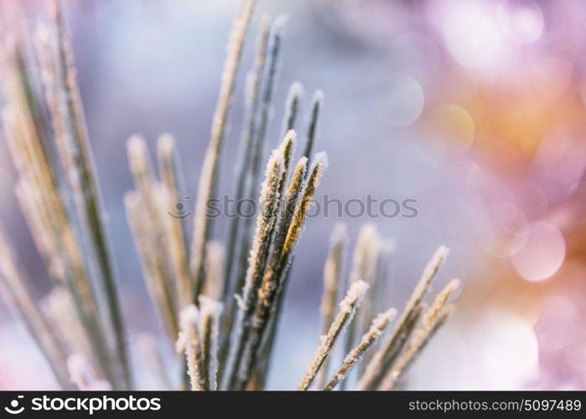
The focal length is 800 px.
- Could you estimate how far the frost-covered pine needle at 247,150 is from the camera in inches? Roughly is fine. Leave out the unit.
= 4
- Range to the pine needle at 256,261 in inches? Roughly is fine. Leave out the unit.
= 4
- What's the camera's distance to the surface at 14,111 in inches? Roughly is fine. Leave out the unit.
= 4
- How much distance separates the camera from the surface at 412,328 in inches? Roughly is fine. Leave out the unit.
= 4
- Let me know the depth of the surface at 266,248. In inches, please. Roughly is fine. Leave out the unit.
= 4
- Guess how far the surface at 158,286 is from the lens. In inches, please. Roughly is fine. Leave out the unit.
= 5
